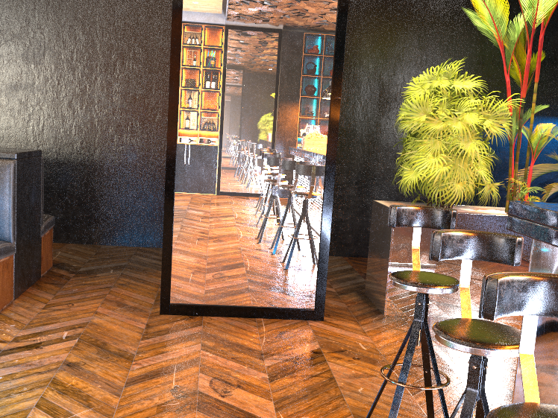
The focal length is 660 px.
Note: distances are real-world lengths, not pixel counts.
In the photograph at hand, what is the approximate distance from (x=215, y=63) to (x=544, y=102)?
4732mm

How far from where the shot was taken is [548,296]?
5.40 ft

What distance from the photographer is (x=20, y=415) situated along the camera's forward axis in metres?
3.12

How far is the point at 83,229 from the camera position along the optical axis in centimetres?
756

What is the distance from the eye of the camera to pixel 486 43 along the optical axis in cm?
774

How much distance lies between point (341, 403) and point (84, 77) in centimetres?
521

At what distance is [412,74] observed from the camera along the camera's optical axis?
770 centimetres

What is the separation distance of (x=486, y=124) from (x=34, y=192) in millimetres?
3693

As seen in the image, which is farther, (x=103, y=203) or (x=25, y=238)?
(x=103, y=203)

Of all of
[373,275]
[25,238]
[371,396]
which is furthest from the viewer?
[373,275]

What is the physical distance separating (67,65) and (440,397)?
5.85m

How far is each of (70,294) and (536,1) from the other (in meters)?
4.34

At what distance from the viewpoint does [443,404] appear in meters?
2.99

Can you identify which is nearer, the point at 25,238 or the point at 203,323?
the point at 203,323

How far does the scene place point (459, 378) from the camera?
4.04 m

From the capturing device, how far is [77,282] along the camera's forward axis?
5.77 meters

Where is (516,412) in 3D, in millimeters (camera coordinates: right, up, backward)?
(551, -472, -1526)

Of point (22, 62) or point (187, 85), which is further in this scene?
point (22, 62)

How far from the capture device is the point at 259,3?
478 cm

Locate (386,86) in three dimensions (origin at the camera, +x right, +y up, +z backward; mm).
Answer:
(1241, 1408, -7692)

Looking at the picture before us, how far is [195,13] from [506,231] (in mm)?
2971

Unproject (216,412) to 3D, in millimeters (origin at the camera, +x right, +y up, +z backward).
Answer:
(-315, -1028, -3304)

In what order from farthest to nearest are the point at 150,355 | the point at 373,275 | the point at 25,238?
the point at 373,275 > the point at 25,238 > the point at 150,355
